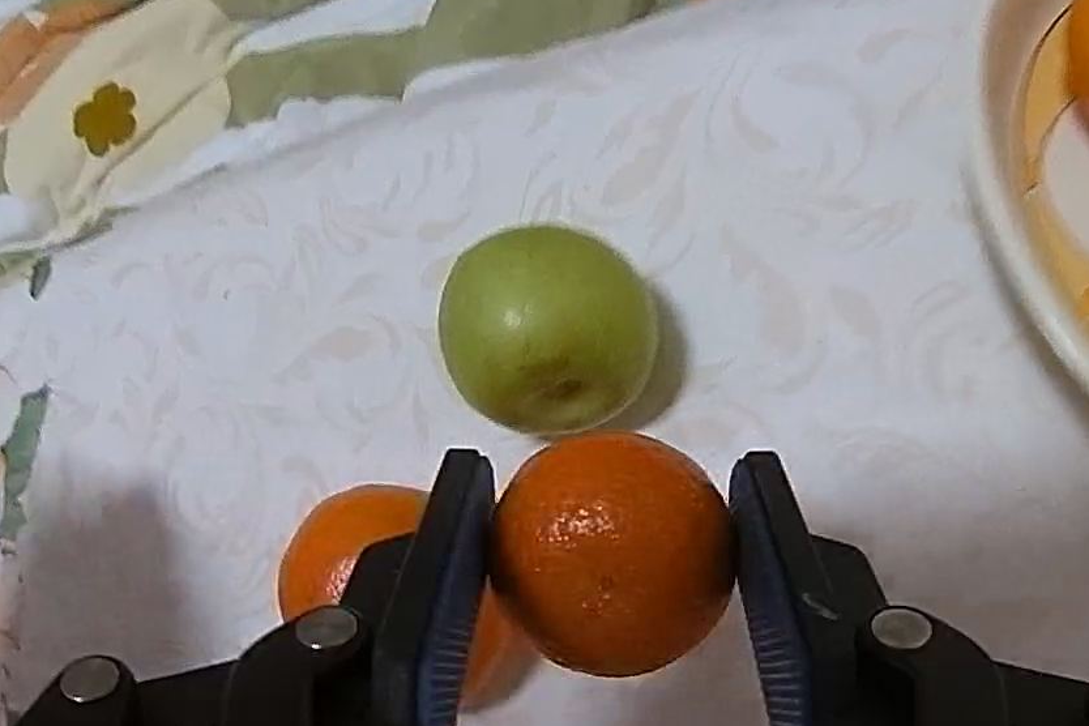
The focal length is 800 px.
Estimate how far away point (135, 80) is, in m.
0.596
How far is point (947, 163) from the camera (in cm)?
20.9
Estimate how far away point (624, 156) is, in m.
0.239
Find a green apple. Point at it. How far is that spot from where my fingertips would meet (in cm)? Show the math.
Where the fingertips would meet: pixel (611, 497), depth ≈ 12.9 cm
Green apple: pixel (549, 329), depth ≈ 17.3 cm
Ahead = object depth - fingertip depth = 17.3 - 12.9 = 4.4 cm
Right of the fingertips ≈ -1.3 cm
Down from the fingertips ≈ -2.5 cm
Straight-line distance = √(ahead² + right² + down²) = √(4.4² + (-1.3)² + (-2.5)²) = 5.2 cm
